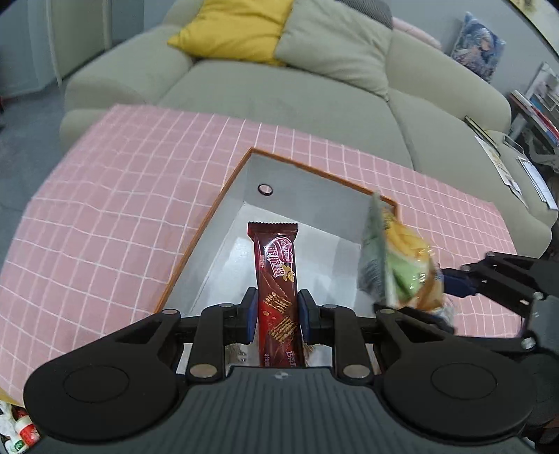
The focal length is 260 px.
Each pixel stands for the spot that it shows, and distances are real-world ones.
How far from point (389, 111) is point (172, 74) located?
28.17 inches

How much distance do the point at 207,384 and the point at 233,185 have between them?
0.887 ft

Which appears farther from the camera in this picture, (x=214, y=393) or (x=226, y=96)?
(x=226, y=96)

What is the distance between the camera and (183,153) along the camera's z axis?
0.45 metres

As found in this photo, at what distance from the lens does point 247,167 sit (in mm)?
343

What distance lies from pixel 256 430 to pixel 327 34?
1.00 meters

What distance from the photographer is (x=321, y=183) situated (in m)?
0.34

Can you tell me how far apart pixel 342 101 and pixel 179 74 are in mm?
515

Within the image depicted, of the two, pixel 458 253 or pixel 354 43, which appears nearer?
pixel 458 253

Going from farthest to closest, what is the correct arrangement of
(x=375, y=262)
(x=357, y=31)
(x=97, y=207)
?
(x=357, y=31) > (x=97, y=207) > (x=375, y=262)

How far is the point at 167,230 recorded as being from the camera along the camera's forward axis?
35.6 cm

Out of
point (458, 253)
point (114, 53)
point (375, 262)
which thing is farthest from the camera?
point (114, 53)

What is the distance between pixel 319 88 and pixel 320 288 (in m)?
0.64

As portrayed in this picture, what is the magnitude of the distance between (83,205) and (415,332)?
1.518ft

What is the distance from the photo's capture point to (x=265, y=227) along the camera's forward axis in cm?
17.0

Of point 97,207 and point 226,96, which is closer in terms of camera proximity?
point 97,207

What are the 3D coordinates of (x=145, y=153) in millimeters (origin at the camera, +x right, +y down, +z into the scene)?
(-253, -155, 431)

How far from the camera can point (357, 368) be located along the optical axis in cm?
6.3

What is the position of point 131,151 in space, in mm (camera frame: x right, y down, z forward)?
(-285, -161, 427)

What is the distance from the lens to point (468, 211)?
0.56 m

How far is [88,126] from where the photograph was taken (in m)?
0.50

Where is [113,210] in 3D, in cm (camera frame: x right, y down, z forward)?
(-26.1, -3.8, 35.1)

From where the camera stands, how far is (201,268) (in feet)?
0.98
